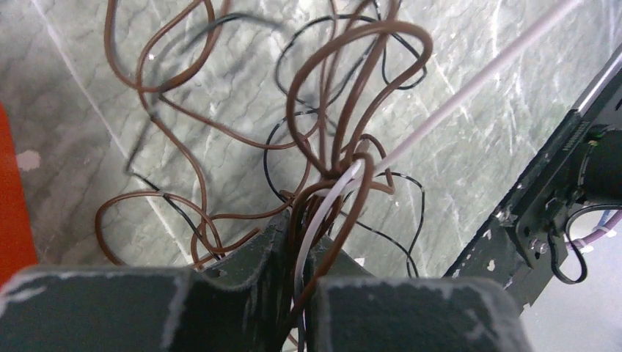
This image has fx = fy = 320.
farther item, pixel (x=290, y=149) vs pixel (x=132, y=201) ... pixel (x=290, y=149)
Distance (pixel (x=112, y=226), pixel (x=54, y=193)) ... 1 inch
front-most of pixel (x=194, y=209), pixel (x=54, y=193) ... pixel (x=54, y=193)
Euclidean distance pixel (x=108, y=173) to pixel (x=290, y=149) ... 3 inches
pixel (x=139, y=134) distance from viewpoint ... 5 inches
distance camera to pixel (x=108, y=173) ... 5 inches
pixel (x=112, y=226) camera range ... 5 inches
